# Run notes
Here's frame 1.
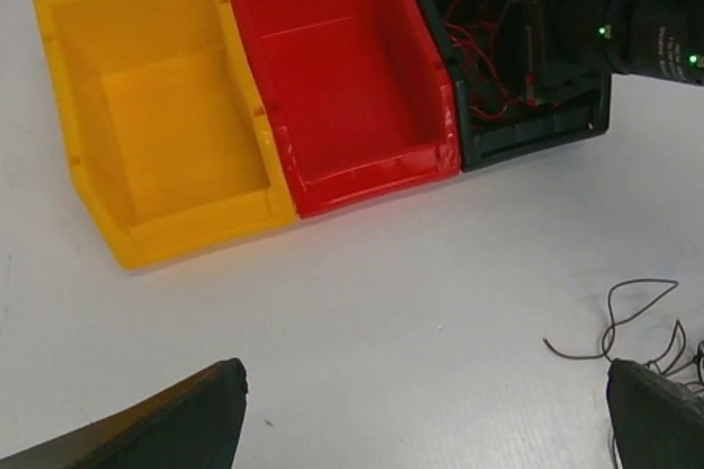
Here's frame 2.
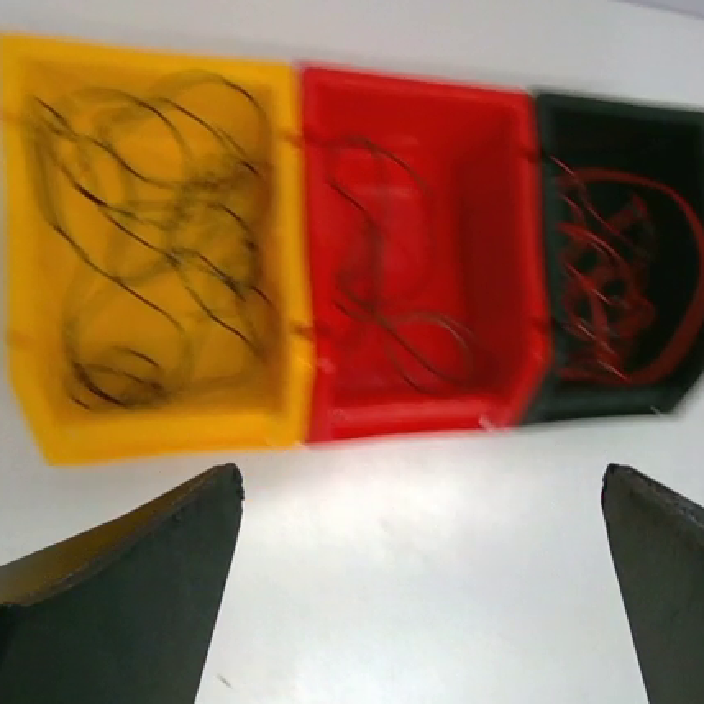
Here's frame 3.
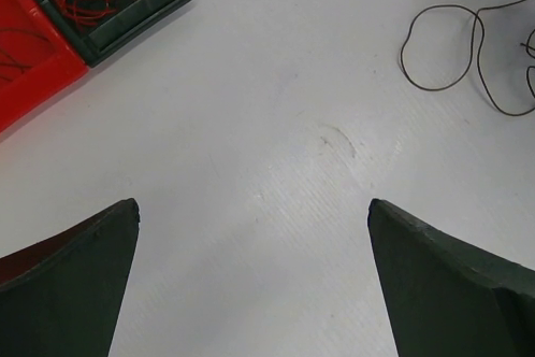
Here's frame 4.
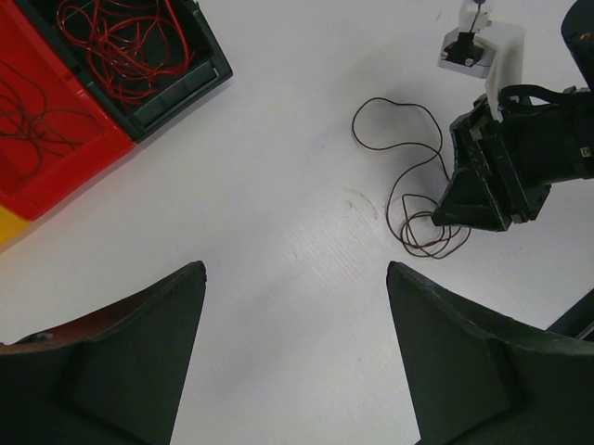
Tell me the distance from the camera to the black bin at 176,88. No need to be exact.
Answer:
14 inches
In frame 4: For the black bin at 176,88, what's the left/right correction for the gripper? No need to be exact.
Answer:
left: 5 inches
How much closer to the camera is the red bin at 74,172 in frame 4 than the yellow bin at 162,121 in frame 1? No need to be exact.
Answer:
5 inches
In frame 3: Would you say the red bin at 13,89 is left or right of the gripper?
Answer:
left
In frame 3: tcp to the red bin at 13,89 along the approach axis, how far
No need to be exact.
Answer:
7 inches
